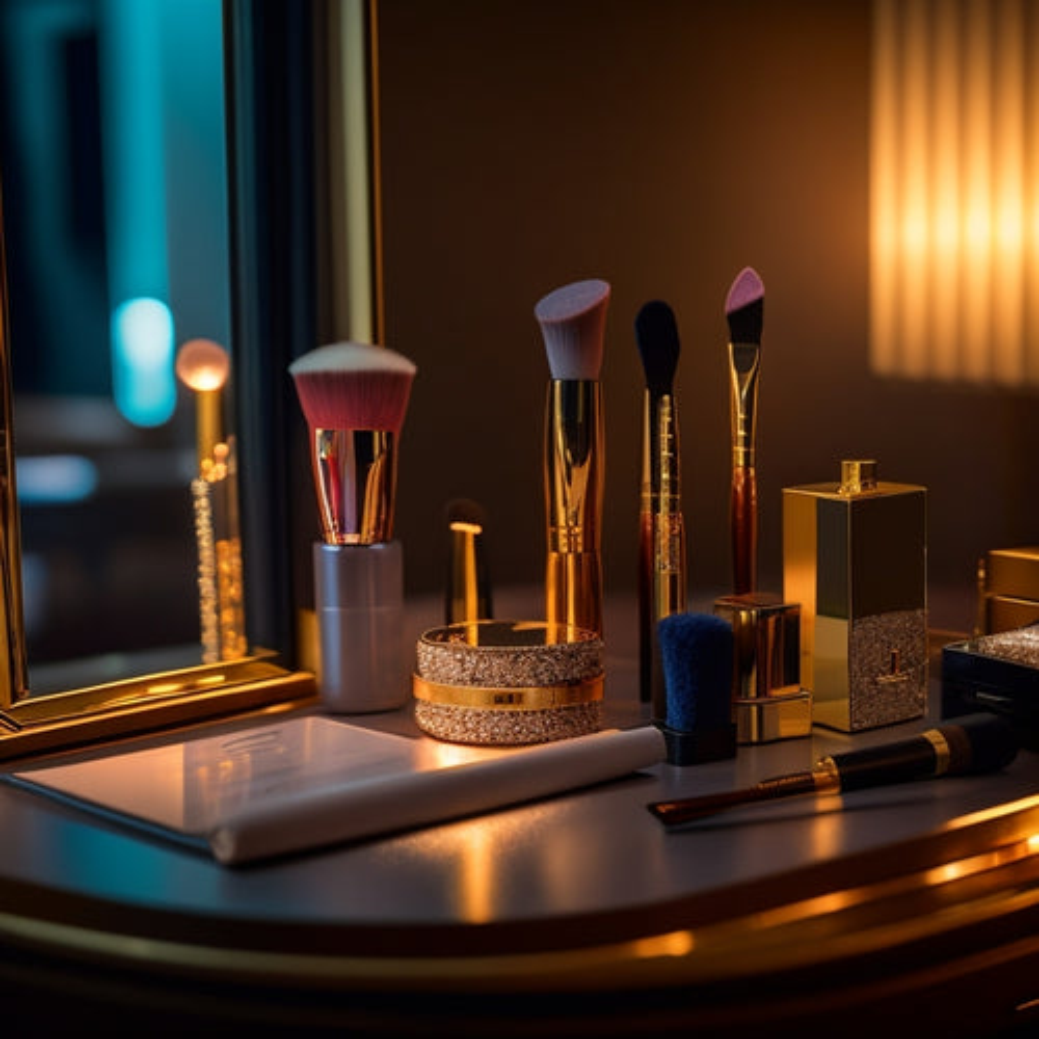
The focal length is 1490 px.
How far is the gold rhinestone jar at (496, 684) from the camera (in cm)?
81.2
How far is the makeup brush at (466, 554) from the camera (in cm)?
97.3
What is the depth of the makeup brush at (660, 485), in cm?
88.3
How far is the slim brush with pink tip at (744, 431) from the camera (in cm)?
92.2
